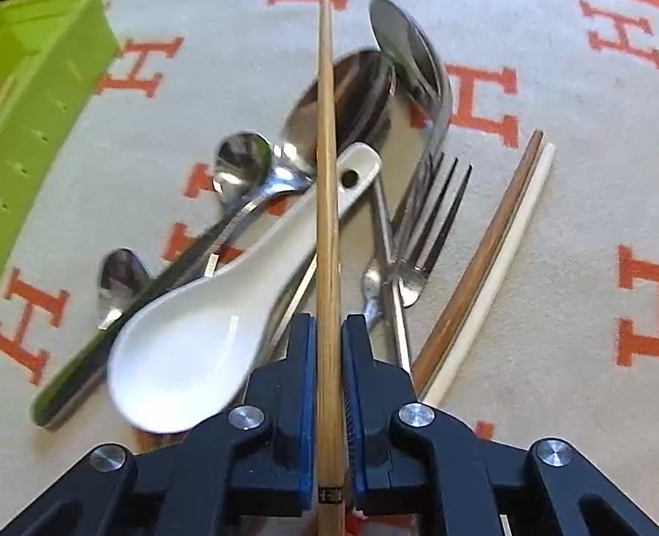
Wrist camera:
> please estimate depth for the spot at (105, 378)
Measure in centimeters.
15.7 cm
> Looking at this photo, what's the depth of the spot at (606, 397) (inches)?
5.0 in
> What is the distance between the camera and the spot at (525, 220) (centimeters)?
15.0 cm
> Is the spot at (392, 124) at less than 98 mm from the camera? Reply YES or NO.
NO
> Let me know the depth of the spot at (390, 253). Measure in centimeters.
15.5 cm
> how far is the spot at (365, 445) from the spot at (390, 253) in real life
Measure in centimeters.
8.7 cm
